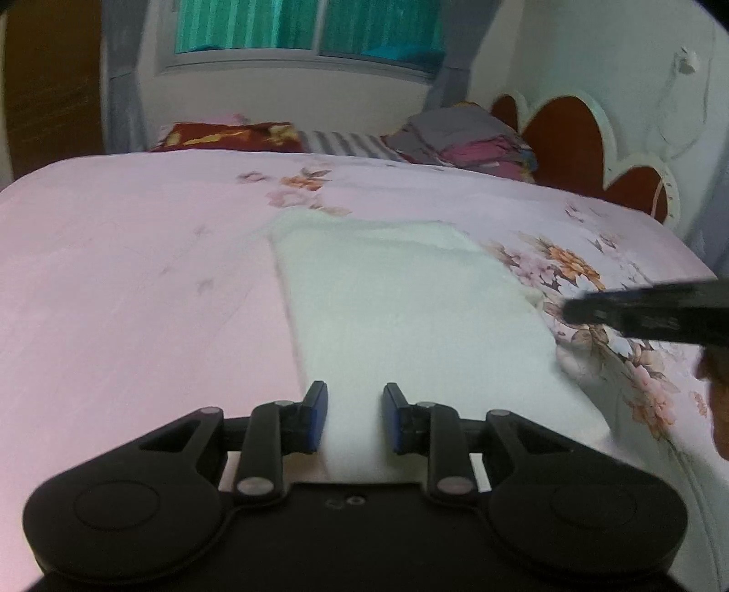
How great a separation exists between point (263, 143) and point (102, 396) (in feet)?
3.86

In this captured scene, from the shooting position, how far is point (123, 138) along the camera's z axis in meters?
1.28

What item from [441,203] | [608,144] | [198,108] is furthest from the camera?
[198,108]

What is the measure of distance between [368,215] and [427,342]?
0.22m

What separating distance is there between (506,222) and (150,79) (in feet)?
6.21

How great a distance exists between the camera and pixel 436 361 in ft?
0.63

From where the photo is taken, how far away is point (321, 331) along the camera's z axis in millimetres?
202

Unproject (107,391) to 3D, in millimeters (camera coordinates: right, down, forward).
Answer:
(-153, 50, 161)

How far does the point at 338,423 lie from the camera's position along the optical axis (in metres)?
0.16

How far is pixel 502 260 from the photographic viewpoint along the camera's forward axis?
36.4cm

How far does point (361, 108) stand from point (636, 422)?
195.4 centimetres

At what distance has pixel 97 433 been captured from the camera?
140mm

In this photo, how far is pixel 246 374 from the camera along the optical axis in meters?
0.20

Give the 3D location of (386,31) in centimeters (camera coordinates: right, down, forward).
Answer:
(16.6, -160.4, 146.8)

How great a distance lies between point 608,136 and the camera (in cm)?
103.4

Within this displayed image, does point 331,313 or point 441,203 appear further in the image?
point 441,203

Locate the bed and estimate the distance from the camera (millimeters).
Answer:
(136, 273), 241 millimeters

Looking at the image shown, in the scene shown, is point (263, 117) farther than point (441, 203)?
Yes
